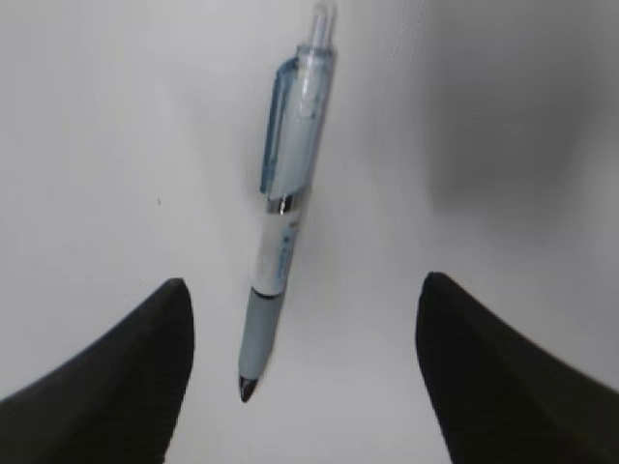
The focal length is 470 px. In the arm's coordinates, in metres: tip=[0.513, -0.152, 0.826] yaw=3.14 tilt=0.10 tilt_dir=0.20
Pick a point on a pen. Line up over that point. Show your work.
Pen: pixel (304, 76)
Where the gripper would land: (318, 225)
Offset right in the image ≈ -0.005 m
Offset up in the image ≈ 0.051 m
Image right, in the arm's axes = (cos(yaw), sin(yaw)) = (cos(3.14), sin(3.14)) = (-1.000, 0.002)
Image up, in the arm's axes = (-sin(yaw), cos(yaw)) = (-0.002, -1.000)
Move = offset right · image right + offset up · image up = -0.005 · (-1.000, 0.002) + 0.051 · (-0.002, -1.000) = (0.005, -0.051) m
Target = tip + move = (0.513, -0.152) + (0.005, -0.051) = (0.518, -0.203) m
Distance to move = √(0.005² + (-0.051)²) = 0.051 m
Lined up before moving (within 0.02 m)? 0.051 ≥ 0.02, so no
